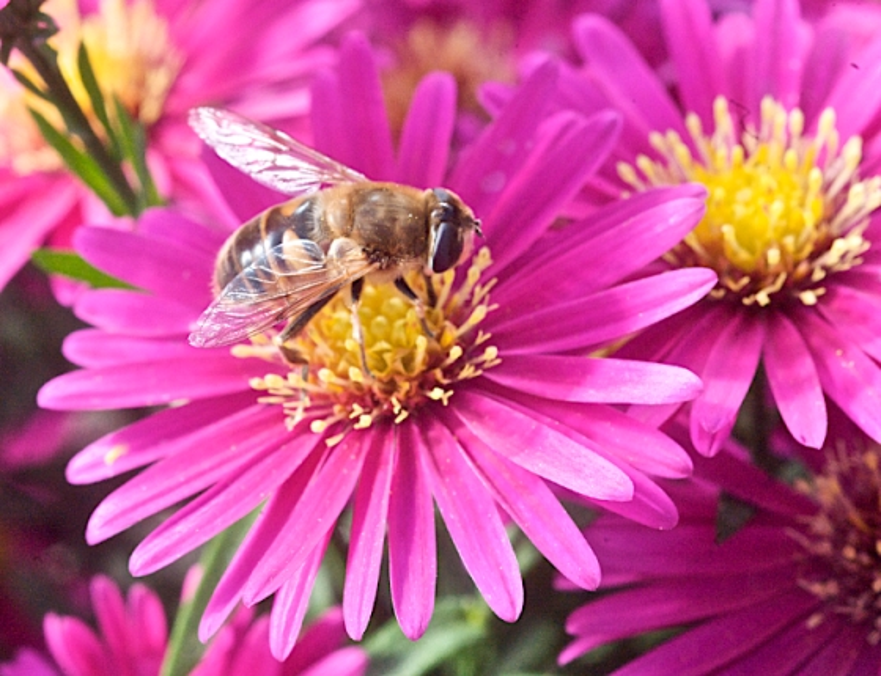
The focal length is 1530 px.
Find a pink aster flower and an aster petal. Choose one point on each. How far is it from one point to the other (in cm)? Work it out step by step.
Pink aster flower: at (417, 387), depth ≈ 8.3 cm
Aster petal: at (600, 313), depth ≈ 7.7 cm
Offset in the image plane ≈ 1.0 cm
Depth offset = 8.3 - 7.7 = 0.6 cm
Total distance = √(offset in the image plane² + depth offset²) = √(1.0² + 0.6²) = 1.2 cm
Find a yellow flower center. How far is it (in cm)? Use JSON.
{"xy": [384, 349], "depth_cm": 8.5}
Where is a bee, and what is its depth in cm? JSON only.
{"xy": [318, 236], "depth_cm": 8.0}
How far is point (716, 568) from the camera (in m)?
0.079
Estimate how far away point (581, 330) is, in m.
0.078
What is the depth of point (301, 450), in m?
0.081
